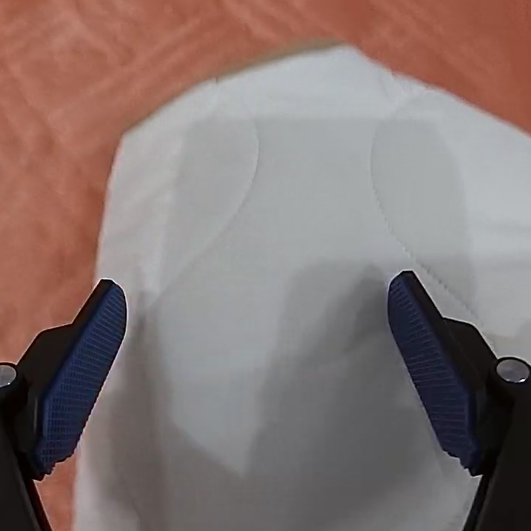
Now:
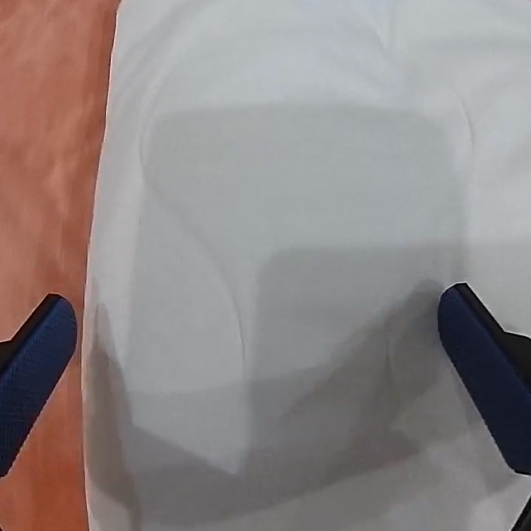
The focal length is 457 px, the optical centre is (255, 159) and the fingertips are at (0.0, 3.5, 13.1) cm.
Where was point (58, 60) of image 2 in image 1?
[34, 230]
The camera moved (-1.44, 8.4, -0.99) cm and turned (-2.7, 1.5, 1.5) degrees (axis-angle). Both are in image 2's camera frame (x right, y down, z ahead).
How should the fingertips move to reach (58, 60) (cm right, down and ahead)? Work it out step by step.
In image 1: (34, 230)
Lens distortion: too large to triangulate
Estimated depth ~ 22.8 cm
Right of the camera ~ -10.7 cm
Down from the camera ~ -5.4 cm
Offset = (right, down, depth) - fingertips = (-10.7, -5.4, 22.8) - (0.0, 3.5, 13.1) = (-10.7, -8.9, 9.7) cm
If I closed now, would that point be between the fingertips? no
